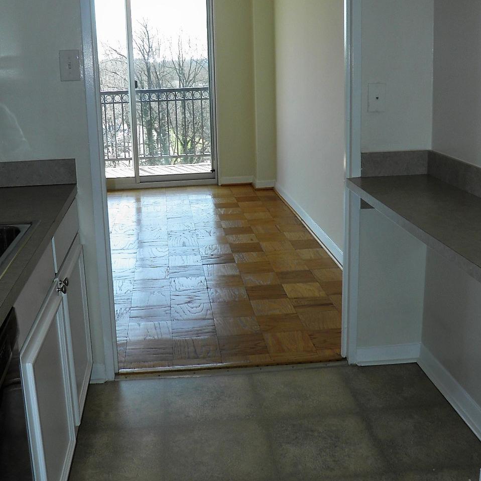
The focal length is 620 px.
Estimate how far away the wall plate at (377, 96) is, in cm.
257.8
